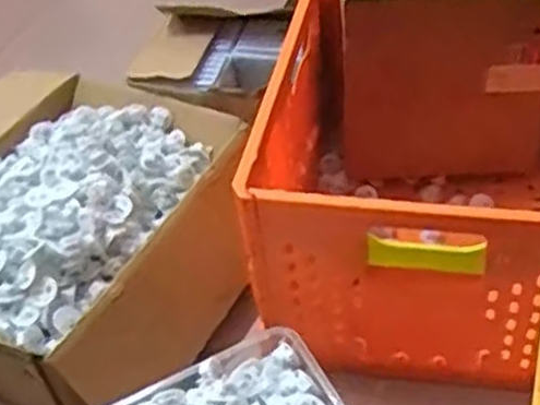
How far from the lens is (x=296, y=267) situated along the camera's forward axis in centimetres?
87.5

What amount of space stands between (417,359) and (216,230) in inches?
12.32

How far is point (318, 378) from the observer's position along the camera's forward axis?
2.790 feet

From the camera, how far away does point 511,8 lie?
990mm

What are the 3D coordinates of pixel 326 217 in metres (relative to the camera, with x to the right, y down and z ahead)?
(0.059, 0.016, 0.829)

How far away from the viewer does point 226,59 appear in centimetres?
127.2

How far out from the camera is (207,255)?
1.09 metres

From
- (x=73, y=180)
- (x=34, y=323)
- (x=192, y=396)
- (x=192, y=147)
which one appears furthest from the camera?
(x=192, y=147)

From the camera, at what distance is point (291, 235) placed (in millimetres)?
847

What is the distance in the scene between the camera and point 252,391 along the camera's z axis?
836 millimetres

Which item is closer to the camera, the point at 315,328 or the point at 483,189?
the point at 315,328

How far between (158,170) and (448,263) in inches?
16.64

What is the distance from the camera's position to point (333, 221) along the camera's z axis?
831 mm

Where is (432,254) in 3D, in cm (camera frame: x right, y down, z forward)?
(17.0, 5.5, 83.1)

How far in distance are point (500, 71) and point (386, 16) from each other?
18.2cm

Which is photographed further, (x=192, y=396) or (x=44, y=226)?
(x=44, y=226)

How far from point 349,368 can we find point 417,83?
1.303 ft

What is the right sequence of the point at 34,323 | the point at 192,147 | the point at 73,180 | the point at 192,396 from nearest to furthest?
the point at 192,396, the point at 34,323, the point at 73,180, the point at 192,147

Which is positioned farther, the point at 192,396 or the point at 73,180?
the point at 73,180

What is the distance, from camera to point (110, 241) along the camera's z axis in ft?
3.18

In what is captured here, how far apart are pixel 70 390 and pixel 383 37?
57.1 centimetres

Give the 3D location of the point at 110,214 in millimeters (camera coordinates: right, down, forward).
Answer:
(-190, 14, 982)

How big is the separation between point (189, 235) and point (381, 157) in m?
0.31
